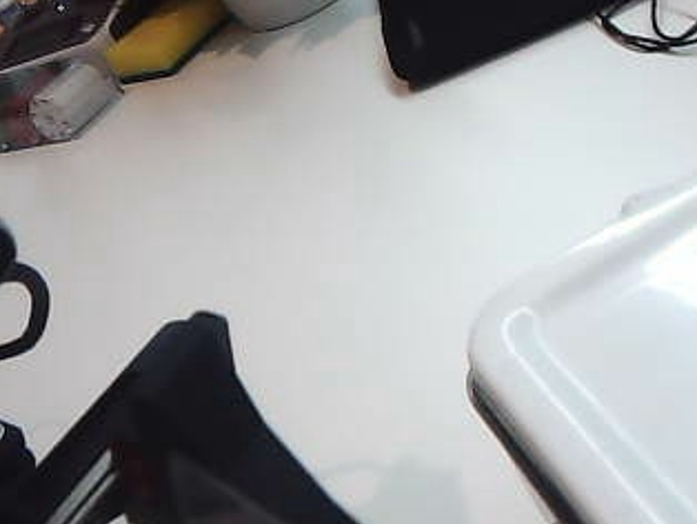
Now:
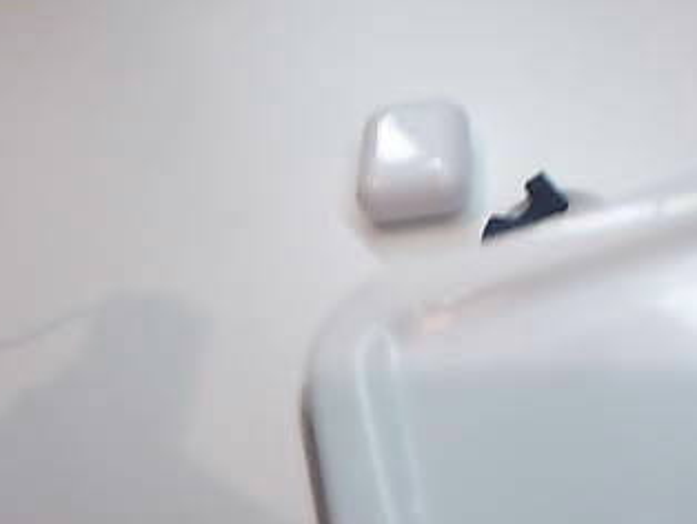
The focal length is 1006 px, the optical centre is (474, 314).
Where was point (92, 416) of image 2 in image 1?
[408, 462]
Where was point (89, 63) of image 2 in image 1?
[377, 201]
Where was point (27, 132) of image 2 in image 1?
[332, 257]
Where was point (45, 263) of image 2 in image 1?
[357, 351]
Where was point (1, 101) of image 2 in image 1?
[308, 238]
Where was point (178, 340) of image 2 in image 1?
hidden
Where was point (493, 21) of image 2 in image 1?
out of view
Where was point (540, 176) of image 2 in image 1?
out of view
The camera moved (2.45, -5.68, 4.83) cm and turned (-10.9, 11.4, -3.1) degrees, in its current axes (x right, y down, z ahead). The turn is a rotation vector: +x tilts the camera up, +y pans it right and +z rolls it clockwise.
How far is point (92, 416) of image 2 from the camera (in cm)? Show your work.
In image 1: (408, 462)
Lens distortion: small
Without the rotation = (408, 462) rotated by (10.9, -11.4, 3.1) degrees = (200, 261)
Shift in y = 261 - 416 = -155 px
Pixels from centre = 261 - 314 = -53 px
Depth = (focal length * move down - pixels from centre * move ahead) / shift = (1006 * (-5.68) - (-53) * 4.83) / (-155) = (-5714.08 - (-255.99)) / (-155) = -5458.09 / (-155) = 35.2 cm
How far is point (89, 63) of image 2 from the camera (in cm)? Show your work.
In image 1: (377, 201)
Lens distortion: small
Without the rotation = (377, 201) rotated by (10.9, -11.4, 3.1) degrees = (171, -20)
Shift in y = -20 - 63 = -83 px
Pixels from centre = -20 - 314 = -334 px
Depth = (focal length * move down - pixels from centre * move ahead) / shift = (1006 * (-5.68) - (-334) * 4.83) / (-83) = (-5714.08 - (-1613.22)) / (-83) = -4100.86 / (-83) = 49.4 cm
